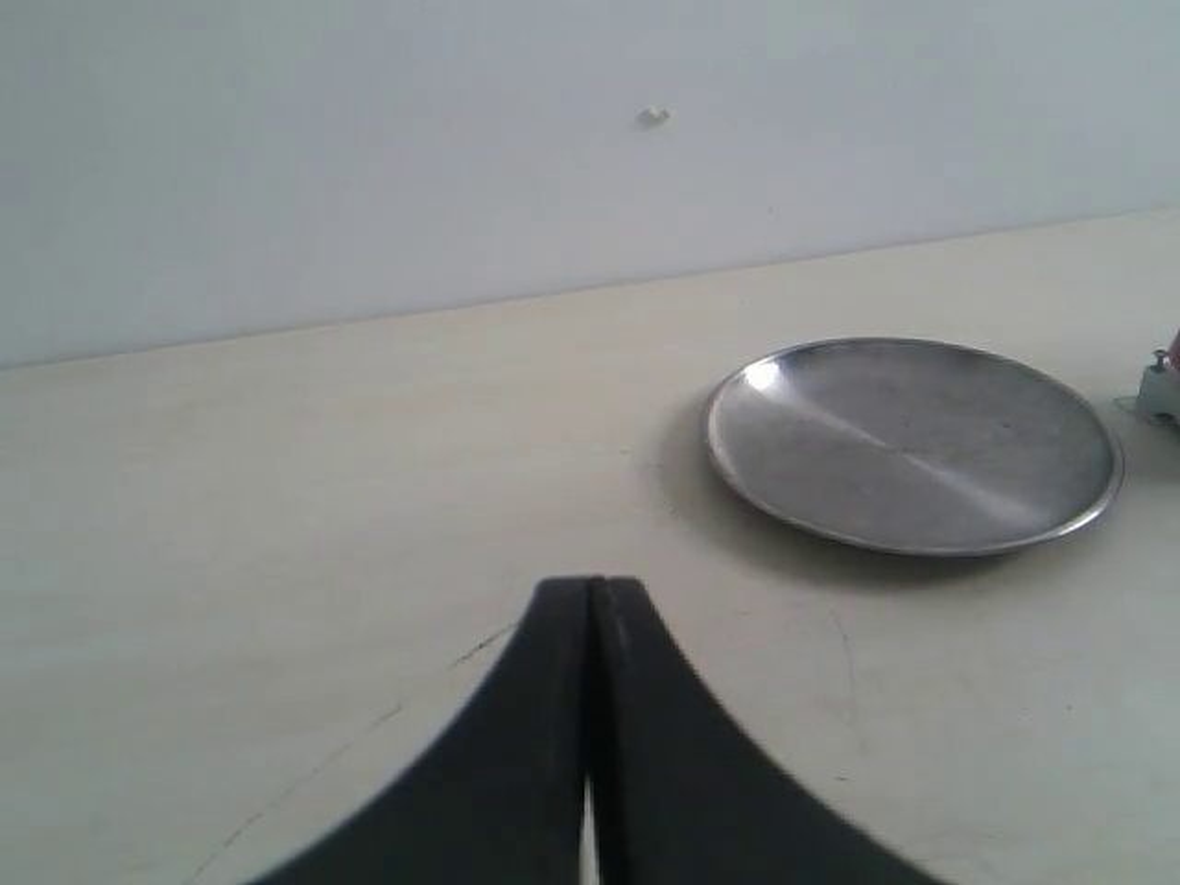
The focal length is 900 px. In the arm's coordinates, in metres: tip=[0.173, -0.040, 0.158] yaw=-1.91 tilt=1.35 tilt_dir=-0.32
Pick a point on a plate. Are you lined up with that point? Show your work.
Plate: at (878, 443)
Where the gripper would land, going straight down: below the picture
Error right in the picture ≈ 0.135 m
Error up in the picture ≈ 0.306 m
Picture right, in the arm's axes = (cos(yaw), sin(yaw)) = (cos(-1.91), sin(-1.91)) = (-0.333, -0.943)
Picture up, in the arm's axes = (-sin(yaw), cos(yaw)) = (0.943, -0.333)
Move = error right × picture right + error up × picture up = 0.135 × (-0.333, -0.943) + 0.306 × (0.943, -0.333) = (0.244, -0.229) m
New position = tip + move = (0.173, -0.040) + (0.244, -0.229) = (0.417, -0.269) m
Distance to move = √(0.244² + (-0.229)²) = 0.335 m
Lined up (within 0.02 m)? 0.335 ≥ 0.02, so no
